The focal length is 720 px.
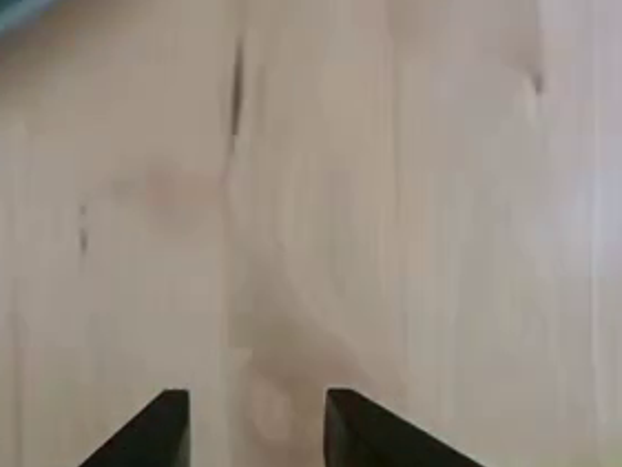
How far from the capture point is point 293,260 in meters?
0.178

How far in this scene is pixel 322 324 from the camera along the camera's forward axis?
0.178m

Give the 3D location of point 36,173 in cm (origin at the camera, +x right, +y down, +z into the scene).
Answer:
(-6.2, -1.4, 15.6)

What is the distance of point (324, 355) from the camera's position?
17.7 centimetres

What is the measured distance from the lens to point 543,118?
0.217 meters

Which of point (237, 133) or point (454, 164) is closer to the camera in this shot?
point (237, 133)

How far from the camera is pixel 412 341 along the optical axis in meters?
0.187

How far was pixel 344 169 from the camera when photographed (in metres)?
0.188

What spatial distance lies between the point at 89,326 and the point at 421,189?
0.307ft

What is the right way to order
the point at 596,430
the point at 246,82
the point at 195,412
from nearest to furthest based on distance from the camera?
the point at 195,412 → the point at 246,82 → the point at 596,430

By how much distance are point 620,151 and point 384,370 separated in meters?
0.100

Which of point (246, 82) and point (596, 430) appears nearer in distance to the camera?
point (246, 82)

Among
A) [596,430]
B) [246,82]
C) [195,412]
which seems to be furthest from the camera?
[596,430]

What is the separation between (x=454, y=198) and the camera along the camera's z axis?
0.200m

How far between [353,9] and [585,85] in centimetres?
7.4

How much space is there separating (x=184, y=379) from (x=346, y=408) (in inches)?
2.79

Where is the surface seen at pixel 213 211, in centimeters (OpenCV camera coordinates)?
(-2.4, -0.5, 17.2)

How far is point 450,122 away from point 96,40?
0.096 metres

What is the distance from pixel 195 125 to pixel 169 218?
0.95 inches

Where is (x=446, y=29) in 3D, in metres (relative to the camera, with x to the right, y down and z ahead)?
(0.035, -0.055, 0.209)

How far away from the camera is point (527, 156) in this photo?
21.2 centimetres

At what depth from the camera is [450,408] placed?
7.42 inches

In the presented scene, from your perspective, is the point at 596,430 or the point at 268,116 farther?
the point at 596,430
